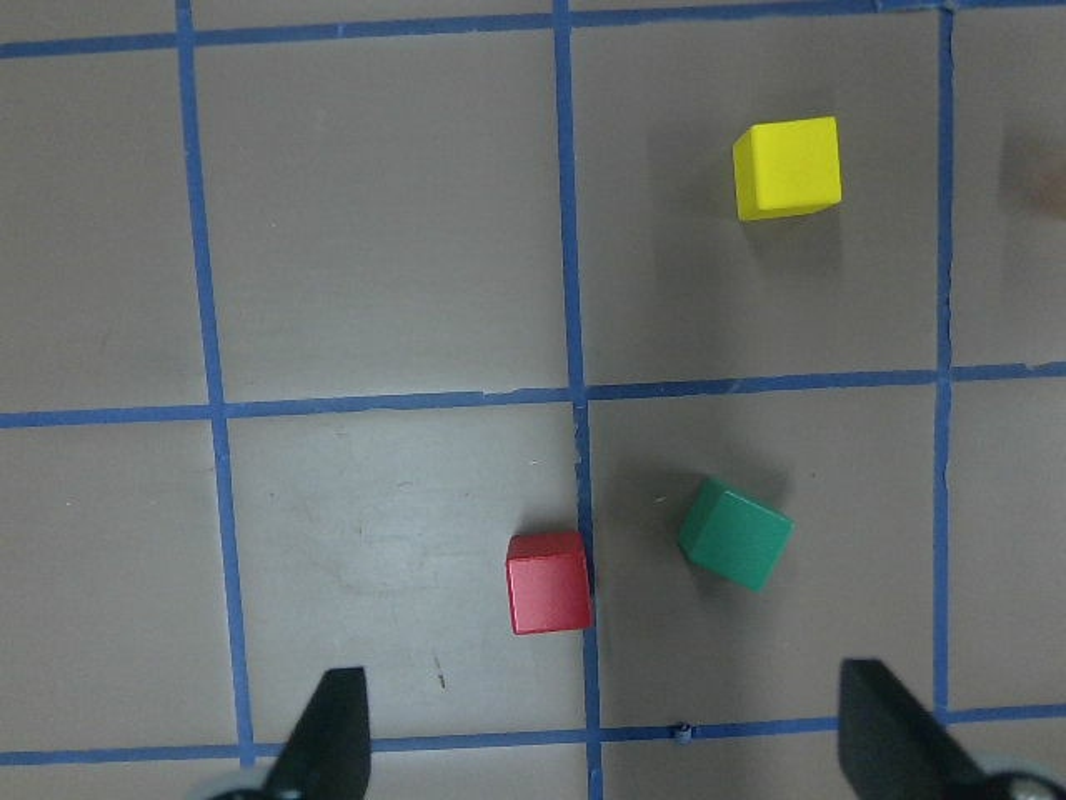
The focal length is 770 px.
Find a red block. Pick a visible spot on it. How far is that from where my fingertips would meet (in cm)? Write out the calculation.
Where the fingertips would meet: at (597, 680), depth ~ 16.0 cm
Red block: at (545, 562), depth ~ 46.8 cm
Forward = object depth - fingertip depth = 46.8 - 16.0 = 30.8 cm
Right of the fingertips ~ -0.8 cm
Down from the fingertips ~ 3.9 cm
Total distance = sqrt(forward**2 + right**2 + down**2) = sqrt(30.8**2 + (-0.8)**2 + 3.9**2) = 31.1 cm
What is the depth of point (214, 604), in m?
0.52
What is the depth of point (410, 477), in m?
0.52
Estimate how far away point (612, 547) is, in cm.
52.1
